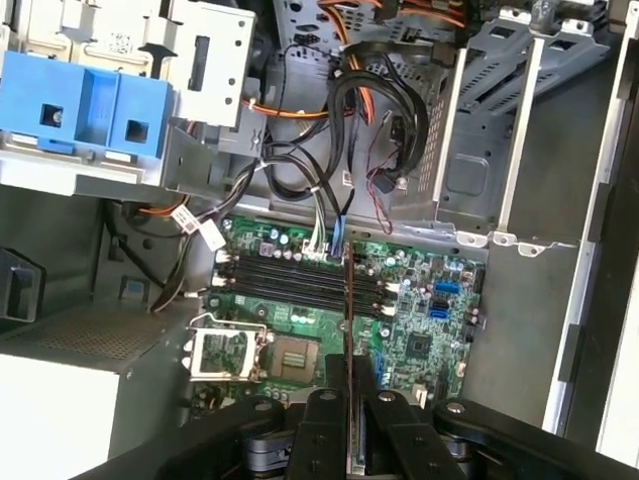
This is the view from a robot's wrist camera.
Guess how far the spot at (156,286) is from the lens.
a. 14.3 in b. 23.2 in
a
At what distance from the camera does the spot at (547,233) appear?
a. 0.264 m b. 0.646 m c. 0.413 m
a
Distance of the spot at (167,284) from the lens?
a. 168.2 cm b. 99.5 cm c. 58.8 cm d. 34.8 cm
d
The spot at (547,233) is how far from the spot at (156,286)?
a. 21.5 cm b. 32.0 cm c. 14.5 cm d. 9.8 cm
b
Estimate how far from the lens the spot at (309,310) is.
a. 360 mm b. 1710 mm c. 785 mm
a
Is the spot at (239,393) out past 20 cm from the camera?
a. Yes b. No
a
